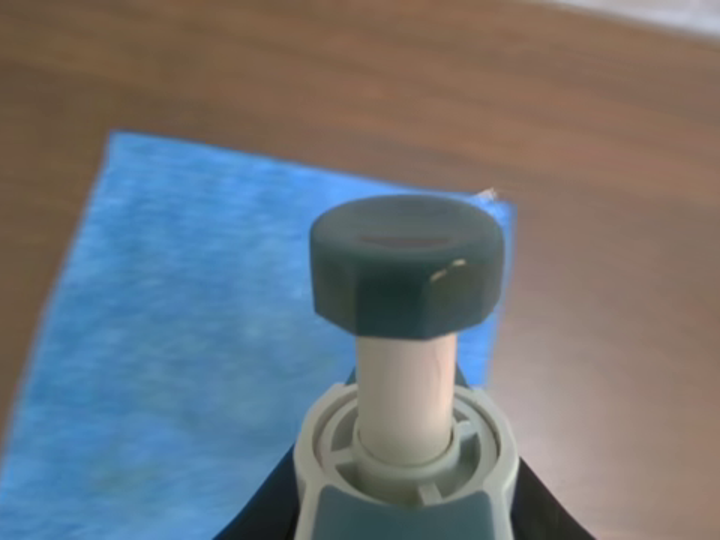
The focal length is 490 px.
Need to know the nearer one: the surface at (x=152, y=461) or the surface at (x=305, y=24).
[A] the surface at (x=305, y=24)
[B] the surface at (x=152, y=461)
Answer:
B
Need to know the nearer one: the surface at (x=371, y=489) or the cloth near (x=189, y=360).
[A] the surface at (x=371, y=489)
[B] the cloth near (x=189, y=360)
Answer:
A
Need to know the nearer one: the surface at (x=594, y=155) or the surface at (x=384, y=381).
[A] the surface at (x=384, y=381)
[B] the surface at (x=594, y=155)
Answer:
A
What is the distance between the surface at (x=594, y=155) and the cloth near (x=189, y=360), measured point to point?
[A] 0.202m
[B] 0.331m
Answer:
B
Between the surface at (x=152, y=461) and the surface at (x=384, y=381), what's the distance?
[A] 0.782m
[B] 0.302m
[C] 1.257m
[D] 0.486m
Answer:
B
